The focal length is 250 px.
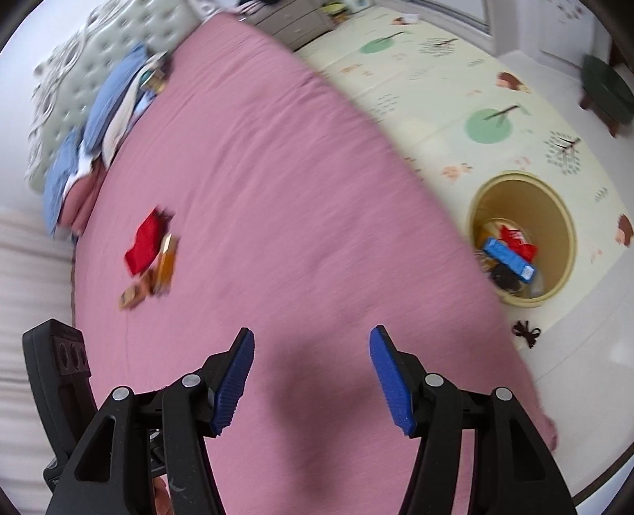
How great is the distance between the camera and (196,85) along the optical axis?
61.8cm

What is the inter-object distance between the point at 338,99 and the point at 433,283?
32.4 centimetres

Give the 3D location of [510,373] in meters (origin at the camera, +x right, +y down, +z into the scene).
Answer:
(0.197, 0.114, 0.178)

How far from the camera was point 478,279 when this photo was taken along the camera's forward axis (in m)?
0.222

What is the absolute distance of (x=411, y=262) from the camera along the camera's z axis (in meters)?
0.252

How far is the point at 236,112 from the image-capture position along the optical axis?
17.67 inches

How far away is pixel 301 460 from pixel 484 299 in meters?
0.295

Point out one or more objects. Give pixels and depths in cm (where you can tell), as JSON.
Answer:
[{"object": "red wrapper", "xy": [145, 242], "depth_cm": 48.2}, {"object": "yellow bin", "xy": [561, 223]}, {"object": "pink bed", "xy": [272, 165], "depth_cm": 36.6}, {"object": "orange packet", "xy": [166, 259], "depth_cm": 44.1}]

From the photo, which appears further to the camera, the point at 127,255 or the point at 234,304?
the point at 127,255

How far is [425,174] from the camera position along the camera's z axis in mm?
755

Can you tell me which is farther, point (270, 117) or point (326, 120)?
point (270, 117)

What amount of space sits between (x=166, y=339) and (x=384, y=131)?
94.9 cm

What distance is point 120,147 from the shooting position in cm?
100.7

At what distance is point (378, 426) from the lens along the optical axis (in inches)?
8.76

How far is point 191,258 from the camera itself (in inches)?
16.47

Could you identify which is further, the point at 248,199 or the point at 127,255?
the point at 127,255

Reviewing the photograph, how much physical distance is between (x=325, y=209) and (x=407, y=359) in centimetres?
24.2

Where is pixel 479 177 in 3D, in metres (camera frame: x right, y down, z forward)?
(0.529, -0.266, 0.671)
